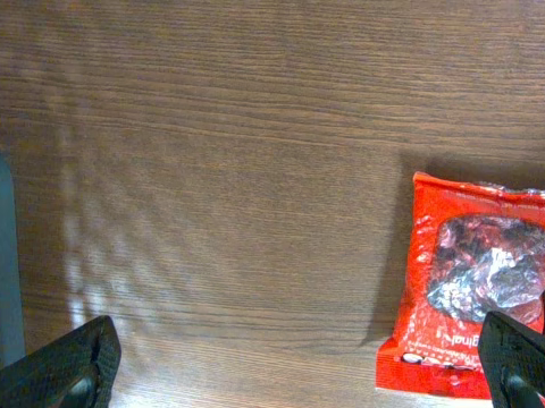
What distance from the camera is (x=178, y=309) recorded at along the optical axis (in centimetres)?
31.9

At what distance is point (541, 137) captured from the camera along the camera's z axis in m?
0.242

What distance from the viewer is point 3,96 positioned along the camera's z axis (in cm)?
31.1

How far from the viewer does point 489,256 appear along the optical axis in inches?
9.14

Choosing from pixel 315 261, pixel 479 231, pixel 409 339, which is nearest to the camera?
pixel 479 231

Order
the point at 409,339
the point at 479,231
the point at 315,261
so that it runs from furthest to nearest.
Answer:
the point at 315,261
the point at 409,339
the point at 479,231

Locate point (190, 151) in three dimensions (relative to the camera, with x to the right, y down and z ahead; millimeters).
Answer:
(-63, -41, 291)

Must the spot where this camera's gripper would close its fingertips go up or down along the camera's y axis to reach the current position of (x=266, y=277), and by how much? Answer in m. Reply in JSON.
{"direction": "down", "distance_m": 0.025}

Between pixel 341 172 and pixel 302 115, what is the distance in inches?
2.02

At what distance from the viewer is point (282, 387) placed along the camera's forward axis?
31.5 centimetres

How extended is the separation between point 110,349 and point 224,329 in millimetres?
231

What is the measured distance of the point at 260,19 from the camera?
0.864ft

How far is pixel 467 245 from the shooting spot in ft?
0.771

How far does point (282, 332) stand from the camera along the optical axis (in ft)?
1.003

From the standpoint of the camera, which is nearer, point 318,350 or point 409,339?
point 409,339

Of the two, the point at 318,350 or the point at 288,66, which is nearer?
the point at 288,66

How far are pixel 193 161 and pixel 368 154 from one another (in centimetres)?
13.4

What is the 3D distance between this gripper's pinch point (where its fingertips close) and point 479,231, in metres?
0.191

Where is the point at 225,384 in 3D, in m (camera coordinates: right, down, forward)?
(-0.041, 0.158, 0.325)

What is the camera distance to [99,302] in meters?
0.332

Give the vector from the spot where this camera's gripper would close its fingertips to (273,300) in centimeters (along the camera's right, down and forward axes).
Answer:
(-0.6, 4.5, 20.7)

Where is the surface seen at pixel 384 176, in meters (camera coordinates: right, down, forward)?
(0.083, -0.021, 0.267)

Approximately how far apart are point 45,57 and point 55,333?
0.237 m

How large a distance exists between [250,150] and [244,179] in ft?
0.076

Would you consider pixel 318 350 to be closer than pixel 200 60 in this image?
No

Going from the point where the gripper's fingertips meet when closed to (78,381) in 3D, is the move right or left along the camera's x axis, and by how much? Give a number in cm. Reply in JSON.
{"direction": "left", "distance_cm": 4.8}

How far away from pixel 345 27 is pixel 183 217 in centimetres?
18.8
